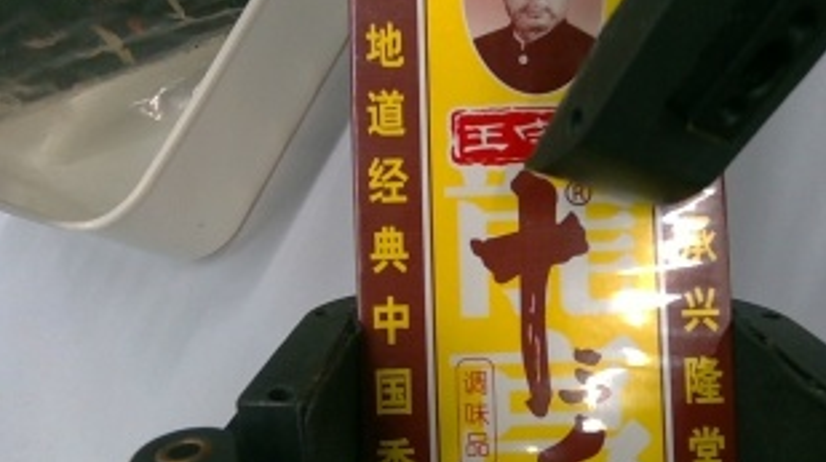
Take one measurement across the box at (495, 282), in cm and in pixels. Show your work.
Physical span ≈ 5.2 cm
Opposite edges: (360, 286), (726, 276)
Apparent span = √((726 − 360)² + (286 − 276)²) = 366 px
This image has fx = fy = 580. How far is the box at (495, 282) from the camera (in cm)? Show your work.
Depth = focal length × physical span / apparent span = 580 × 5.2 / 366 = 8.2 cm
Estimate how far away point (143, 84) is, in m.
0.224
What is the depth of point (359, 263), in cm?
8.4
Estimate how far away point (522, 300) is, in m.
0.082
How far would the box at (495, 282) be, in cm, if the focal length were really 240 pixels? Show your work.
Depth = focal length × physical span / apparent span = 240 × 5.2 / 366 = 3.4 cm
